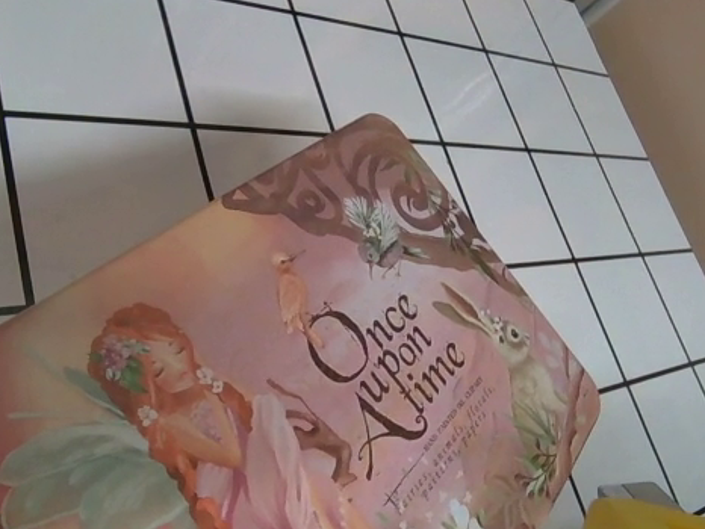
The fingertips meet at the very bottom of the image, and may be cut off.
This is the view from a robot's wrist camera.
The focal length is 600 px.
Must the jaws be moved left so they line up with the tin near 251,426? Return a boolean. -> True
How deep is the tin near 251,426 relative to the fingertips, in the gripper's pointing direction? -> Close to 8.9 centimetres.
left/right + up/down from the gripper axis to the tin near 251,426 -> Move 1.1 centimetres to the left and 4.9 centimetres down.
